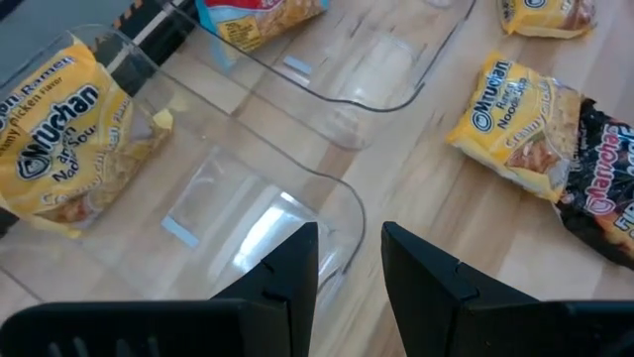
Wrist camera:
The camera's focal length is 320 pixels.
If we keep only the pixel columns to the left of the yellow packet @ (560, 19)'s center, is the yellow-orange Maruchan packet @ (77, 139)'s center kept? Yes.
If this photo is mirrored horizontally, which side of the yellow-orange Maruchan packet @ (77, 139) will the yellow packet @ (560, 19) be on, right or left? Left.
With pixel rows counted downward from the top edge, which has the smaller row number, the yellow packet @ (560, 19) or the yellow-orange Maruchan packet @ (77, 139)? The yellow packet.
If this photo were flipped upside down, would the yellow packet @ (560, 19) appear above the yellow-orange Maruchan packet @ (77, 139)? No.
